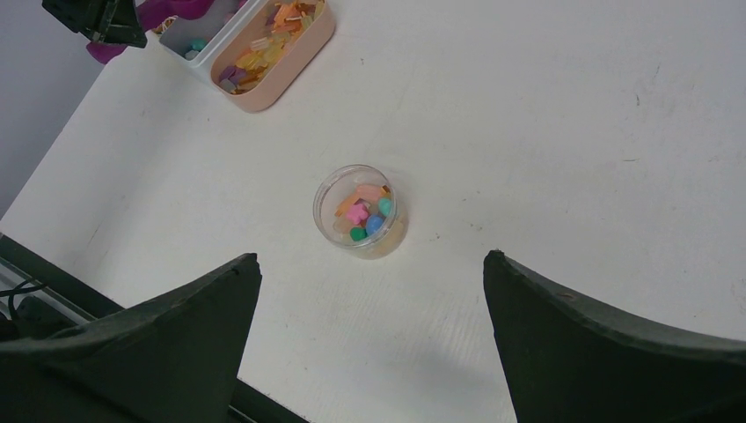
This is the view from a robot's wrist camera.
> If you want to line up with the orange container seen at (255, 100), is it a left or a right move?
My answer: left.
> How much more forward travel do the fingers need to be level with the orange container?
I'd say 35.0 cm.
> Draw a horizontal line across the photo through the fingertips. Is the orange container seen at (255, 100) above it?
Yes.
